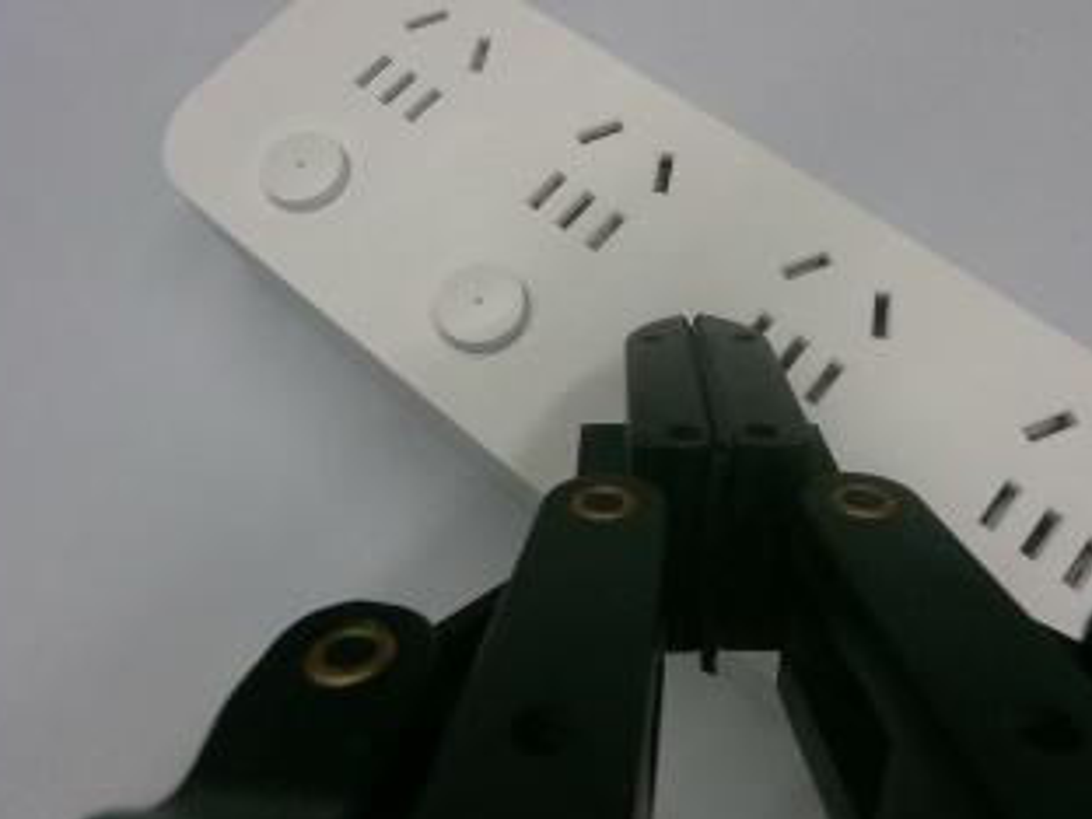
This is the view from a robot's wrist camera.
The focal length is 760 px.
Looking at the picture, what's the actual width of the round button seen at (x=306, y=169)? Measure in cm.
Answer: Just about 1.4 cm.
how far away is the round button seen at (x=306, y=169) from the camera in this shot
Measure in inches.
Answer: I'd estimate 5.0 in.
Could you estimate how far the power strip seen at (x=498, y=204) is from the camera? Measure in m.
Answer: The camera is 0.124 m from the power strip seen at (x=498, y=204).
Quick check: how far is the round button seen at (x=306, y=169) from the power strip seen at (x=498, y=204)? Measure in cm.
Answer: Straight line: 3.4 cm.
